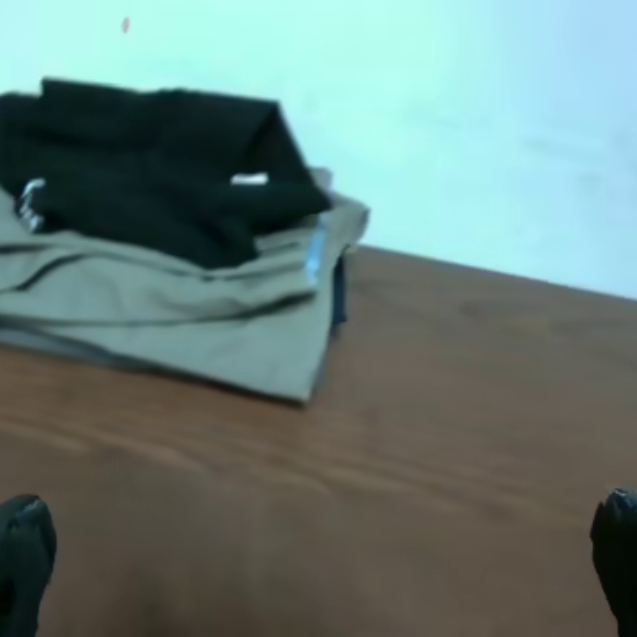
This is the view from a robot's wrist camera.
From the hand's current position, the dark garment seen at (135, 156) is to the left.
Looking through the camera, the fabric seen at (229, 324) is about 35.8 cm away.
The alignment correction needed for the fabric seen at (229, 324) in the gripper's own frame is 6.0 cm left and 8.8 cm down.
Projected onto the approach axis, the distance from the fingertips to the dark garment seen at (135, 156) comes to 38.1 cm.
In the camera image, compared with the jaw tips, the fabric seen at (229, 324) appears higher.
